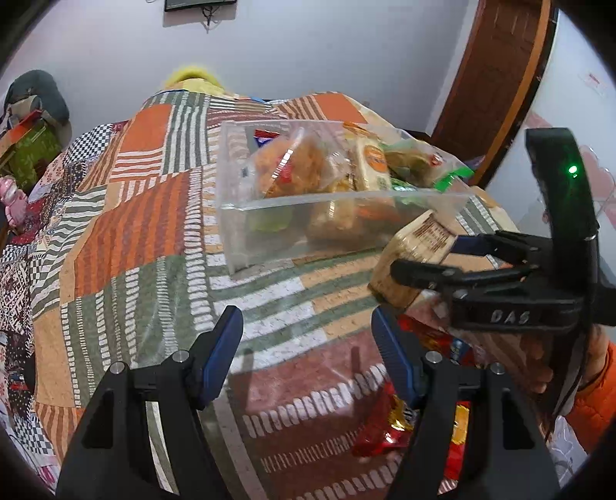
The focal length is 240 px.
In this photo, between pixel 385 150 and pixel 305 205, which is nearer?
pixel 305 205

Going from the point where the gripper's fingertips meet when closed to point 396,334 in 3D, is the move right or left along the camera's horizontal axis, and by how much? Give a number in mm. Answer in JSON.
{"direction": "right", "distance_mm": 37}

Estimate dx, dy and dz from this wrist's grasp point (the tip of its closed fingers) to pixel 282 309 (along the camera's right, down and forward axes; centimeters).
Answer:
(-2.0, 1.4, 5.4)

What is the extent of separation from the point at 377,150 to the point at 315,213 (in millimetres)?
105

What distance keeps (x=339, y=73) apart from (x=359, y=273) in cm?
169.0

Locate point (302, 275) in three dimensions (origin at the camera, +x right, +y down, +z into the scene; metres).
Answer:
(-0.005, 0.023, 0.203)

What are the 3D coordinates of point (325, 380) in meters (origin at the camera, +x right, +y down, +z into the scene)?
(0.012, 0.092, 0.147)

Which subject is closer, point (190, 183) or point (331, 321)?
point (331, 321)

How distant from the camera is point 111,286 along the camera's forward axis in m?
0.174

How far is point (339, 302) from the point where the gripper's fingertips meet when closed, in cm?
6.4

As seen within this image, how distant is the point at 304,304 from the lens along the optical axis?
187 millimetres

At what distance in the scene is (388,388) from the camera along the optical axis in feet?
0.407

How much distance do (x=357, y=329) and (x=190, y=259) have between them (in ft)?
0.516

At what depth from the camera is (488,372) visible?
5.9 cm

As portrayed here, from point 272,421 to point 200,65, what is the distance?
5.152ft

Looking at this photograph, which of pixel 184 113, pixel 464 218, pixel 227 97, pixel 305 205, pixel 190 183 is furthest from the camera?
pixel 227 97

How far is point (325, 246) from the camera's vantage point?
0.213 meters

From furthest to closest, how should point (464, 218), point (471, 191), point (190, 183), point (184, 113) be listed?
point (184, 113), point (464, 218), point (190, 183), point (471, 191)

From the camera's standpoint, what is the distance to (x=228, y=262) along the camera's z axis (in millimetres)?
189

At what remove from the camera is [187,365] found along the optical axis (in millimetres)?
67

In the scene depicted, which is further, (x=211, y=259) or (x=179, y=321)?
(x=211, y=259)

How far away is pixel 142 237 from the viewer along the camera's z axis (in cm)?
20.6

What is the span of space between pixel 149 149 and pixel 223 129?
13.34 inches

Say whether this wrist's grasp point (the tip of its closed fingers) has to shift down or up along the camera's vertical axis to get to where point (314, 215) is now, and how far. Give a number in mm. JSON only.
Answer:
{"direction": "up", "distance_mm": 59}

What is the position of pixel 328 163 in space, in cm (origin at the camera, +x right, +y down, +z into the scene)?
(1.7, -7.2, 19.2)

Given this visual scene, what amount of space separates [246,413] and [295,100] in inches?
28.91

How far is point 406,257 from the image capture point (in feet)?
0.514
